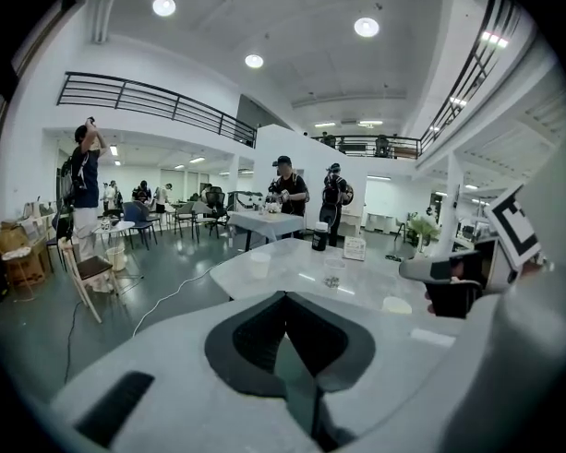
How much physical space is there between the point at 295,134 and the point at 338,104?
3.641 meters

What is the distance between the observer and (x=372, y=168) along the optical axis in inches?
162.61

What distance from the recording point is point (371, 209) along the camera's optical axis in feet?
15.119

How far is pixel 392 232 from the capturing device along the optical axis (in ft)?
14.059

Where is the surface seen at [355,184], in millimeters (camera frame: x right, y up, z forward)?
(1888, 1114, 3325)

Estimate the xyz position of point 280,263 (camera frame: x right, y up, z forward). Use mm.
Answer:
(-12, -159, 588)

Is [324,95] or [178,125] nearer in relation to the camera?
[178,125]

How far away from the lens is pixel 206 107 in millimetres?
2987

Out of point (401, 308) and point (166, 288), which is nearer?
point (401, 308)

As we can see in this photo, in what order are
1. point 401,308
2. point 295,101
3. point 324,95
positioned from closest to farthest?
point 401,308
point 324,95
point 295,101

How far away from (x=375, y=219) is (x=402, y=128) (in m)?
3.938

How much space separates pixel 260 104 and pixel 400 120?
5647mm

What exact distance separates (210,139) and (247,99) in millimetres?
2500

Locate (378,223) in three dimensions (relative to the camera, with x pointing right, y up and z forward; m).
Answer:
(3.527, 0.090, 4.581)

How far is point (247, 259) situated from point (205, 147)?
425.0cm

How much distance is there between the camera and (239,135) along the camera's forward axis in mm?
4268

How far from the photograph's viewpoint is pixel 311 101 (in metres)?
5.013

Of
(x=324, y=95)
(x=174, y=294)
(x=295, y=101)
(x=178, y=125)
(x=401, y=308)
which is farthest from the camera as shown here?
(x=295, y=101)

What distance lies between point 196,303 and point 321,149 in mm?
4292

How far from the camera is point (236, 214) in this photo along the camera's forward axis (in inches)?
68.21

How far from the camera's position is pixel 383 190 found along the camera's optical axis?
169.03 inches

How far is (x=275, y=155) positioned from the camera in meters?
4.183

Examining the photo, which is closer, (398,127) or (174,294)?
(174,294)
